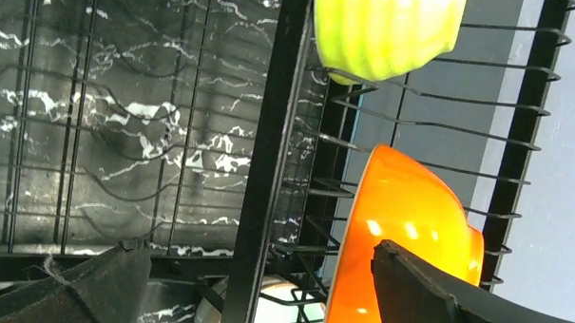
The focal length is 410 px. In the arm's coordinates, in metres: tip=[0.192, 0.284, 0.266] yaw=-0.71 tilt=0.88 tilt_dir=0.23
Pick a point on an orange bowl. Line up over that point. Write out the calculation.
Orange bowl: at (406, 205)
Going straight down, the gripper lands at: (95, 173)
Offset right in the image ~ 0.056 m
Offset up in the image ~ 0.011 m (as if seen from straight overhead; perspective puts the point's pixel below the landing spot)
Image right, in the arm's axes = (cos(yaw), sin(yaw)) = (cos(-0.71), sin(-0.71)) = (0.758, -0.652)
Image up, in the arm's axes = (-sin(yaw), cos(yaw)) = (0.652, 0.758)
Move = offset right * image right + offset up * image up = 0.056 * (0.758, -0.652) + 0.011 * (0.652, 0.758) = (0.050, -0.028) m
New position = tip + move = (0.192, 0.284) + (0.050, -0.028) = (0.242, 0.256) m
Length of the move = sqrt(0.050**2 + (-0.028)**2) = 0.057 m
Lined up before the move (within 0.02 m)? 0.057 >= 0.02, so no
